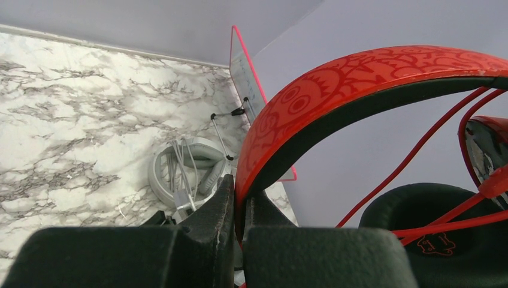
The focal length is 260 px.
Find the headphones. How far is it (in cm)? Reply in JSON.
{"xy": [196, 153], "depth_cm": 63.4}
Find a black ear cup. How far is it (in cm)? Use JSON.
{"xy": [457, 258], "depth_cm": 14.8}
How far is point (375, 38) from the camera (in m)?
0.750
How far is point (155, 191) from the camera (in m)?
0.598
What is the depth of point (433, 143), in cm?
69.3
